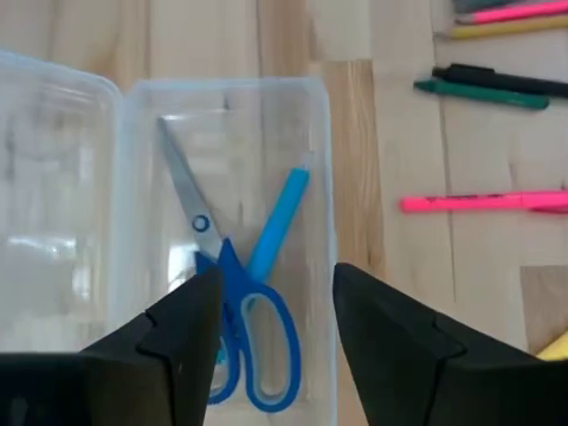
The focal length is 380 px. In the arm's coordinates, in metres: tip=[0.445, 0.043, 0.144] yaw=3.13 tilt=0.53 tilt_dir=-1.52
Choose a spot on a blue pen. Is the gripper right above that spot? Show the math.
Blue pen: at (278, 219)
Spot straight below the gripper: (270, 285)
Offset right in the image: about 0.006 m
Offset up in the image: about 0.042 m
Image right, in the arm's axes = (cos(yaw), sin(yaw)) = (cos(3.13), sin(3.13)) = (-1.000, 0.012)
Image up, in the arm's axes = (-sin(yaw), cos(yaw)) = (-0.012, -1.000)
Move = offset right * image right + offset up * image up = 0.006 * (-1.000, 0.012) + 0.042 * (-0.012, -1.000) = (-0.007, -0.042) m
Goal = tip + move = (0.445, 0.043) + (-0.007, -0.042) = (0.438, 0.001) m
Length of the move = sqrt((-0.007)^2 + (-0.042)^2) = 0.043 m
Lined up (within 0.02 m)? 0.043 >= 0.02, so no
